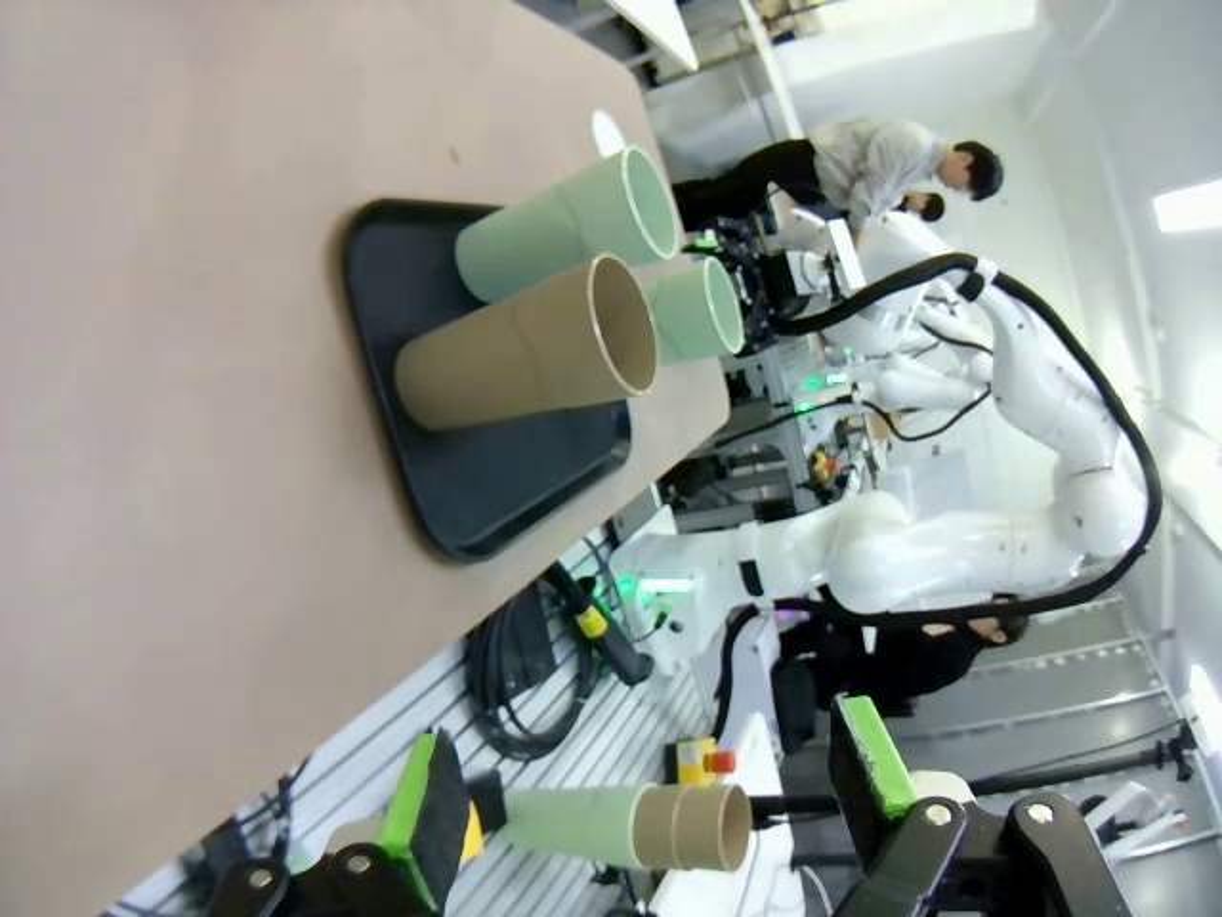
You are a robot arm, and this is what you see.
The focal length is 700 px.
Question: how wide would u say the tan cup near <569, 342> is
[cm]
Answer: Probably around 7.1 cm.

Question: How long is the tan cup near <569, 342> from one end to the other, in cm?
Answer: I'd guess 17.0 cm.

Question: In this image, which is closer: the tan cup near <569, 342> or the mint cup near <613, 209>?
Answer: The tan cup.

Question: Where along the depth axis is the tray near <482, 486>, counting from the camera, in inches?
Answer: Close to 20.0 in.

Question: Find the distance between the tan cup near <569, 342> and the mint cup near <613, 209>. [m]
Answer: Close to 0.132 m.

